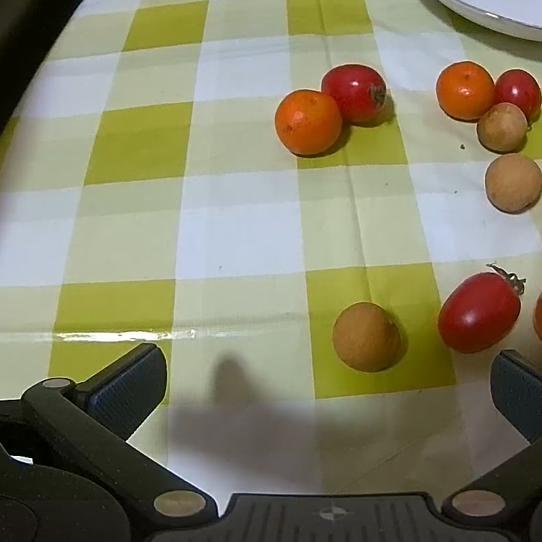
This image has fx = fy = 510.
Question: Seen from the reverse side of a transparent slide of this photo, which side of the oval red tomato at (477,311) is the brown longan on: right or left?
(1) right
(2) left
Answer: 1

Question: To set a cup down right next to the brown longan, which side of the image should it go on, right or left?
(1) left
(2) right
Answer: 2

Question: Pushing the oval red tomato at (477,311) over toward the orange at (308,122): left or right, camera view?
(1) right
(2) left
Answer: 2

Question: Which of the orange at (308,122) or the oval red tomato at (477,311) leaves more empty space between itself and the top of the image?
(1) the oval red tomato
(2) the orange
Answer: 1

